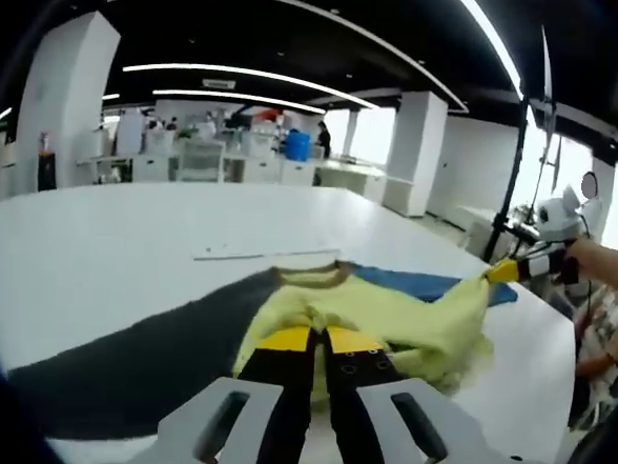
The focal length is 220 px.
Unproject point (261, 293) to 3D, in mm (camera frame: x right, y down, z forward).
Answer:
(-65, 82, 290)

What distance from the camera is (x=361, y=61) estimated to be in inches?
113.00

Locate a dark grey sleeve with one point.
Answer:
(130, 354)

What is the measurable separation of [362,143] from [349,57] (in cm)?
271.4

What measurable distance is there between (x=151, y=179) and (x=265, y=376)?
7.328 feet

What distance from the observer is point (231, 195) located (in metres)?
0.71

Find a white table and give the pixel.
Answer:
(99, 238)

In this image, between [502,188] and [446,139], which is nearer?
[502,188]

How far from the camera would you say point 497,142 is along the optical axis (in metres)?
2.85

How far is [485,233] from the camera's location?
5.060 ft

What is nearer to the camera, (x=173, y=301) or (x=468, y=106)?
(x=173, y=301)

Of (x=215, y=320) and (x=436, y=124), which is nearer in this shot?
(x=215, y=320)

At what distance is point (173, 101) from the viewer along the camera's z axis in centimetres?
447.3

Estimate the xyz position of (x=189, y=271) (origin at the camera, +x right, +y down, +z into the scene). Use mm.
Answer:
(-182, 60, 302)

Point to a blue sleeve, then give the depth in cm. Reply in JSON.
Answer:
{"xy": [425, 283], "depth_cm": 36.0}

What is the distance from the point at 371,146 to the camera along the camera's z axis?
5.09 meters

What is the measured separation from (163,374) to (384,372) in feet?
0.66

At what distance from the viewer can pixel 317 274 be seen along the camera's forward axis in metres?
0.35

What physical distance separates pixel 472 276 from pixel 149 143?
8.259 ft

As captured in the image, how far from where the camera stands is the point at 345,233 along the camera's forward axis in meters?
0.55
